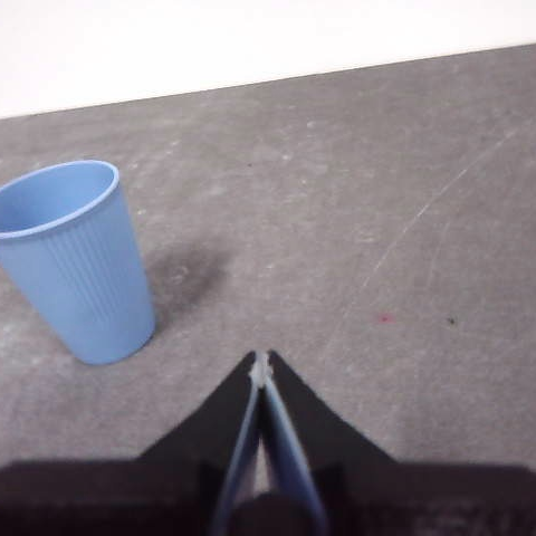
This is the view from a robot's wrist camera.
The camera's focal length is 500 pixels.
| the cup major axis length | 12 cm. |
